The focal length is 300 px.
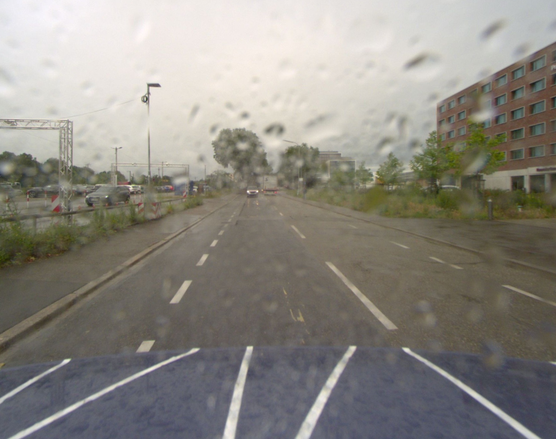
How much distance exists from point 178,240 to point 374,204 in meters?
13.3

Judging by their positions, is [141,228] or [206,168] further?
[206,168]

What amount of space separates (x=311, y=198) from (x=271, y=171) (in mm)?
24982

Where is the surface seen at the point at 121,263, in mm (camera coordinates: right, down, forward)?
(-3546, 974, 6668)

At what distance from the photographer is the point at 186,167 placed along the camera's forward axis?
88.3 ft

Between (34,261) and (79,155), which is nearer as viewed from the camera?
(34,261)

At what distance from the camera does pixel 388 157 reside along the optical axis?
120 feet

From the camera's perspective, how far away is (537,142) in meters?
45.6

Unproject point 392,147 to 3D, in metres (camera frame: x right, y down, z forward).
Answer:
(13.15, -8.51, 36.37)

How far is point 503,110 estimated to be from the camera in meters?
51.0

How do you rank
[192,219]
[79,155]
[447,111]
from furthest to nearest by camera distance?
[447,111], [192,219], [79,155]

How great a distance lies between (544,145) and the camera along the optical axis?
43978mm

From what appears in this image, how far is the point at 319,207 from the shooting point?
69.1ft

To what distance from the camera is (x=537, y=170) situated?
149 ft

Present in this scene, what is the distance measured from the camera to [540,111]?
4398cm

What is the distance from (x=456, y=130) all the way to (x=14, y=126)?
231ft

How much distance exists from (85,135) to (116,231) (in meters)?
3.59

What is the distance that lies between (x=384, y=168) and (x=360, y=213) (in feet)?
74.3

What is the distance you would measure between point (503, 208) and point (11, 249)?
18.6 meters

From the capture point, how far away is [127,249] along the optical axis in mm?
7954

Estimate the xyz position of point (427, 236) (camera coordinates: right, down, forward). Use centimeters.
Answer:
(467, 49, 1024)

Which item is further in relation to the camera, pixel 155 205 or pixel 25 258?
pixel 155 205

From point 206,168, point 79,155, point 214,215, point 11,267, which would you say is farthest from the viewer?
point 206,168
